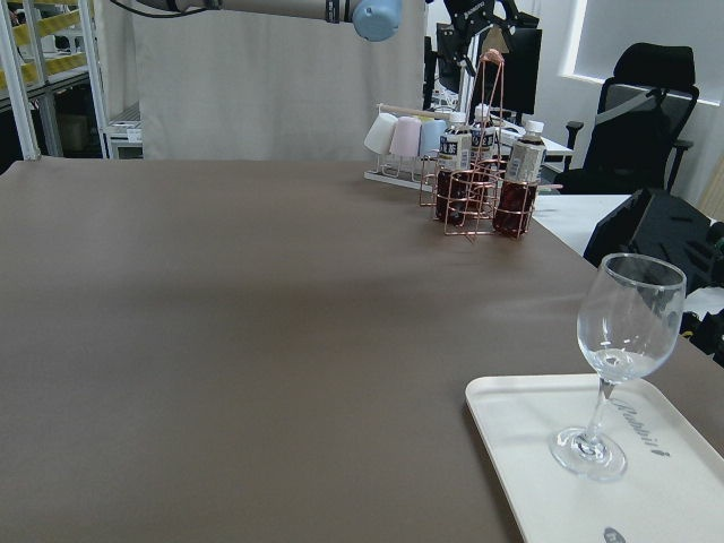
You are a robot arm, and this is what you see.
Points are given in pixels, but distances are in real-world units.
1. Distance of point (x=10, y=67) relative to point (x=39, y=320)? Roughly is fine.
Around 0.9 m.
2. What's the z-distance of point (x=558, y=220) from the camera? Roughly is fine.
Approximately 1.4 m.
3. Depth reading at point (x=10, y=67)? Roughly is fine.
Close to 1.2 m.
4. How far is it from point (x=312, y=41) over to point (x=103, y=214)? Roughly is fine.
It's about 1.2 m.
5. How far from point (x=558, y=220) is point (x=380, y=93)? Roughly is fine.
Straight line: 0.9 m.
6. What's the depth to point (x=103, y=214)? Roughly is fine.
Maybe 1.0 m.
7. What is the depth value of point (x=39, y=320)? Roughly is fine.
0.7 m from the camera.
